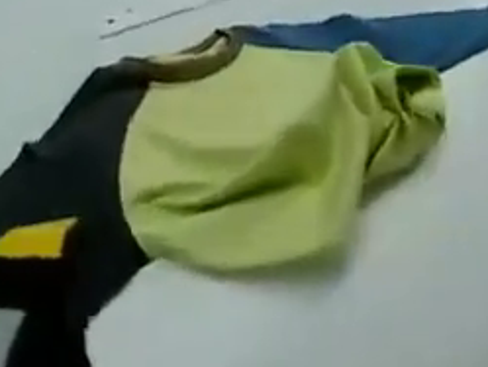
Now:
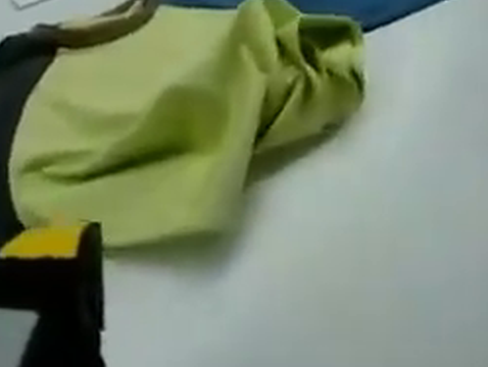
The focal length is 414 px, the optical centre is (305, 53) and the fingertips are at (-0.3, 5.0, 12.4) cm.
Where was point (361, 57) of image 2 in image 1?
[442, 102]
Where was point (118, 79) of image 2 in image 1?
[216, 115]
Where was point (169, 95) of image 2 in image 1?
[290, 132]
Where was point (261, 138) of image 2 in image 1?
[366, 173]
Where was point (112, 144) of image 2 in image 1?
[234, 176]
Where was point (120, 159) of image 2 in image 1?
[239, 191]
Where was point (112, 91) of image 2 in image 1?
[212, 126]
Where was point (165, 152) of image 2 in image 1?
[278, 184]
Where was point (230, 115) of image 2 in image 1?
[335, 152]
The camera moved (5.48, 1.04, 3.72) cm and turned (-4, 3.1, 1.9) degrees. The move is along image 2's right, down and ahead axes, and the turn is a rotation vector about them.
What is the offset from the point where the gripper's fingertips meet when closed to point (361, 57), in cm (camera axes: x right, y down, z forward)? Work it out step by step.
Same point in image 1: (442, 102)
Lens distortion: too large to triangulate
Depth by eye ≈ 29.3 cm
Right of the camera = (x − centre x) × depth / focal length = (361 − 305) × 29.3 / 414 = 4.0 cm
Down from the camera = (y − centre y) × depth / focal length = (57 − 53) × 29.3 / 414 = 0.3 cm
Offset = (right, down, depth) − fingertips = (4.0, 0.3, 29.3) − (-0.3, 5.0, 12.4) = (4.3, -4.7, 16.9) cm
Between the fingers? no
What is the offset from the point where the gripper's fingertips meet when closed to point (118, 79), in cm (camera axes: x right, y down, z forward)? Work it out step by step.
Same point in image 1: (216, 115)
Lens distortion: too large to triangulate
Depth by eye ≈ 30.0 cm
Right of the camera ≈ -14.6 cm
Down from the camera ≈ 2.1 cm
Offset = (right, down, depth) − fingertips = (-14.6, 2.1, 30.0) − (-0.3, 5.0, 12.4) = (-14.3, -2.9, 17.6) cm
Between the fingers? no
